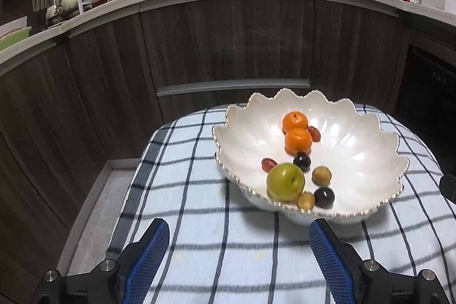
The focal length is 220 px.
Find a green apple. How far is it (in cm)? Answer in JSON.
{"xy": [286, 179], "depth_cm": 25.2}
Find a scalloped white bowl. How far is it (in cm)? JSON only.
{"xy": [363, 161], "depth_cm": 31.5}
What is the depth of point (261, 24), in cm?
61.1
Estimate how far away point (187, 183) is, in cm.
31.4
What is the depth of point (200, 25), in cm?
61.0
